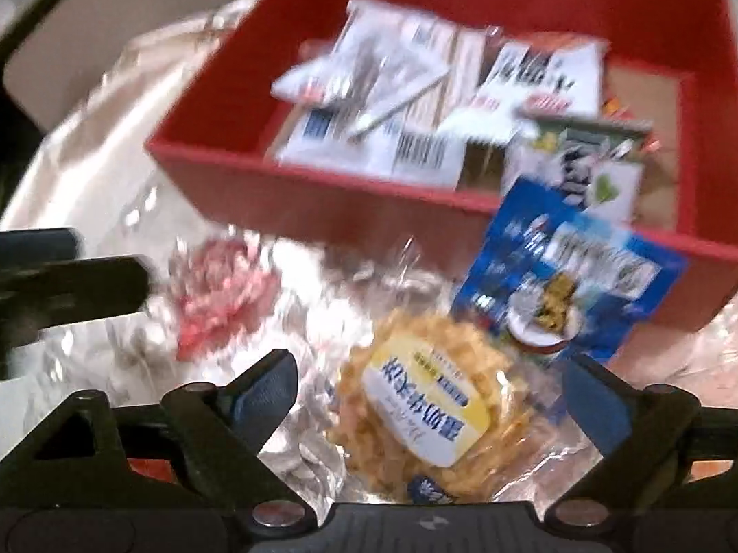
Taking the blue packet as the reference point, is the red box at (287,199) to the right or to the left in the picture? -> Left.
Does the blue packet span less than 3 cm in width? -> Nope.
